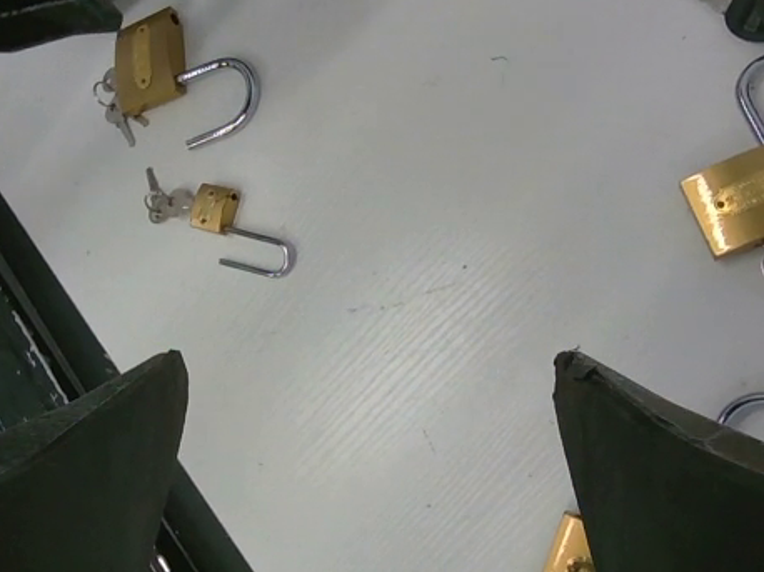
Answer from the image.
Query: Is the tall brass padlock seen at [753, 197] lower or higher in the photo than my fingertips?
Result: Higher.
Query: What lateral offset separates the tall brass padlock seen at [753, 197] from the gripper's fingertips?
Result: 16.6cm to the right.
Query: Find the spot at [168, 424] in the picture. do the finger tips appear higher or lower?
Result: Higher.
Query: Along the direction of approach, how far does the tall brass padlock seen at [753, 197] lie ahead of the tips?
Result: Approx. 12.7cm.
